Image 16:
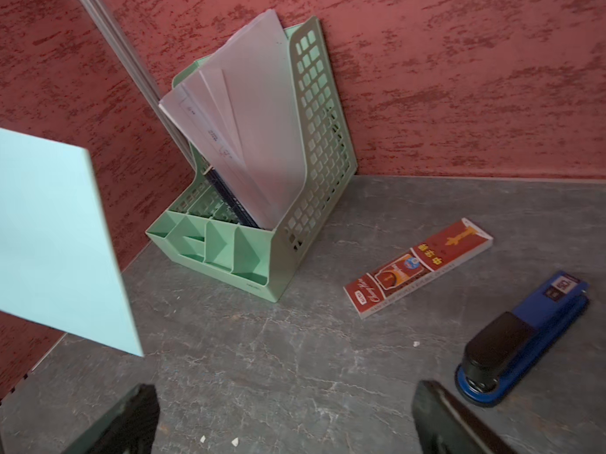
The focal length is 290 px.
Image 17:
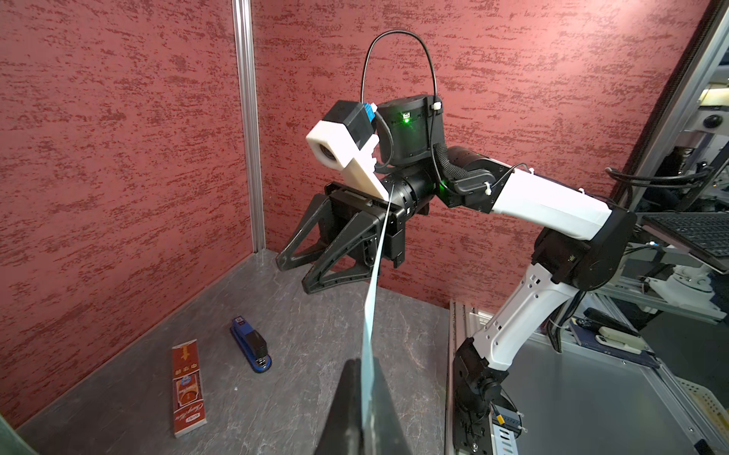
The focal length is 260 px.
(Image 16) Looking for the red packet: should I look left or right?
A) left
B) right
B) right
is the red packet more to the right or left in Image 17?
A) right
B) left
B) left
